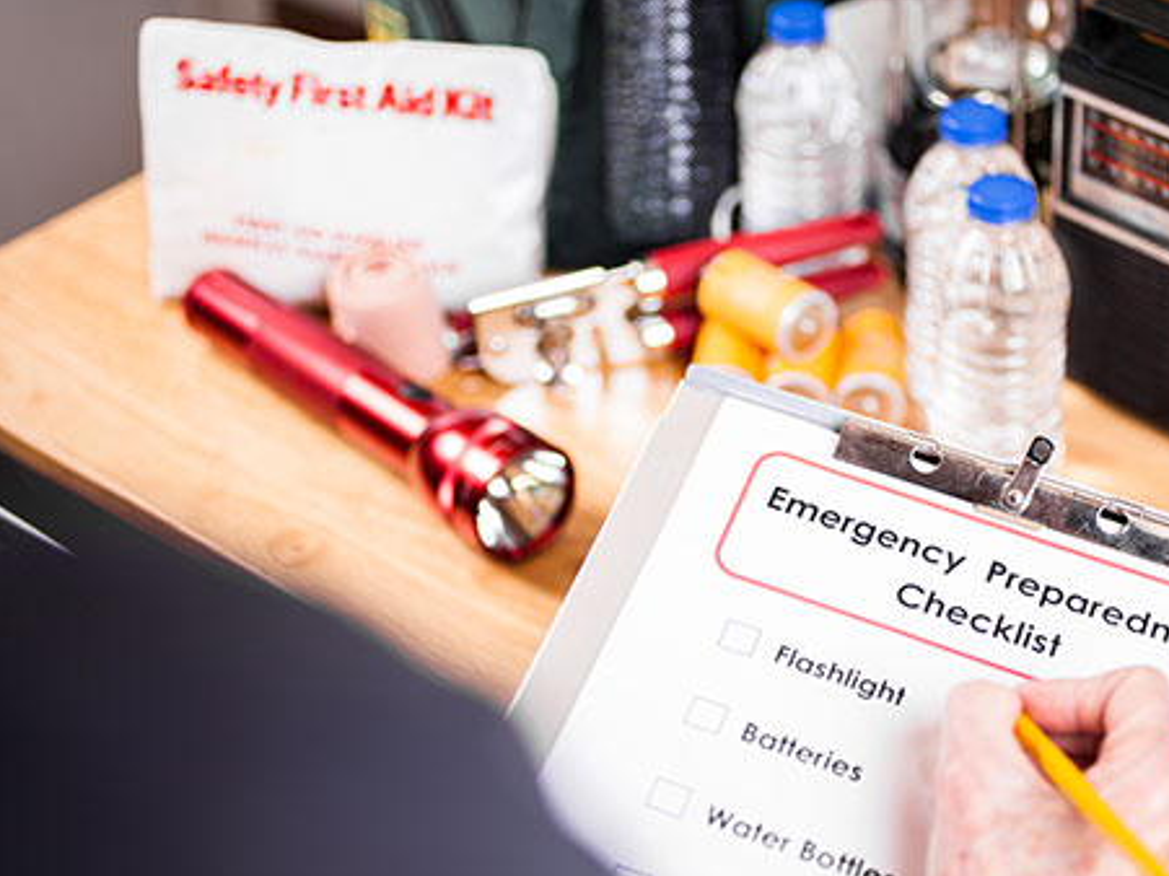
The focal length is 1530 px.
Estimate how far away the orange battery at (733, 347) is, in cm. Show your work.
Opposite edges: (694, 340), (764, 360)
True span: about 5.0 cm
Apparent span = sqrt((764 - 694)^2 + (360 - 340)^2) = 73 px
Distance from the camera = focal length * true span / apparent span = 1530 * 5.0 / 73 = 104.8 cm
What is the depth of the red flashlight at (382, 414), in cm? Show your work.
Opposite edges: (183, 294), (565, 525)
True span: about 28.2 cm
Apparent span = sqrt((565 - 183)^2 + (525 - 294)^2) = 446 px
Distance from the camera = focal length * true span / apparent span = 1530 * 28.2 / 446 = 96.7 cm
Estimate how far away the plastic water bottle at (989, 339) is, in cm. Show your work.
Opposite edges: (1029, 182), (987, 458)
True span: about 17.9 cm
Apparent span = sqrt((1029 - 987)^2 + (458 - 182)^2) = 279 px
Distance from the camera = focal length * true span / apparent span = 1530 * 17.9 / 279 = 98.2 cm
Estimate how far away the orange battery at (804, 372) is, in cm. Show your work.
Opposite edges: (764, 364), (839, 364)
True span: about 5.1 cm
Apparent span = 839 - 764 = 75 px
Distance from the camera = focal length * true span / apparent span = 1530 * 5.1 / 75 = 104.0 cm
